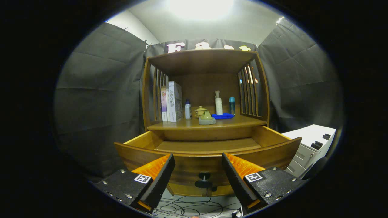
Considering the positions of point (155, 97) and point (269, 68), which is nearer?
point (155, 97)

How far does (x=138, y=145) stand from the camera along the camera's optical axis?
302mm

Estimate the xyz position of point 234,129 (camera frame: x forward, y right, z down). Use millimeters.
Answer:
(482, 192, 101)

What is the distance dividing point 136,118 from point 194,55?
0.920 metres

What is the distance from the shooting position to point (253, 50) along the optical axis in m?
1.087

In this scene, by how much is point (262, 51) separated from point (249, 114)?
137.5 centimetres

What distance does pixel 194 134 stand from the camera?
1.666 ft

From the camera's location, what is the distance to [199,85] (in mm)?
719

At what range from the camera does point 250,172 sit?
0.249 ft

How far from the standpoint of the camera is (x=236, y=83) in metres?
0.690

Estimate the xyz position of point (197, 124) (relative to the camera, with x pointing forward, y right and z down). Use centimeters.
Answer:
(45.0, 0.1, 6.1)

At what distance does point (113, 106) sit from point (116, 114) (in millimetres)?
104

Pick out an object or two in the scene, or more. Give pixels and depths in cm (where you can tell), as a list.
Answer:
- blue cloth (222, 116): 56.1 cm
- drawer (209, 157)

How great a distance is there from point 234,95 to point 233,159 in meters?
0.665

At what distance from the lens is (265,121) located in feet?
1.175

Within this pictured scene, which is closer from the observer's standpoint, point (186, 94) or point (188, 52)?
point (188, 52)

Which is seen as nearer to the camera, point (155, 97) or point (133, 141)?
point (133, 141)

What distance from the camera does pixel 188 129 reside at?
0.396 m
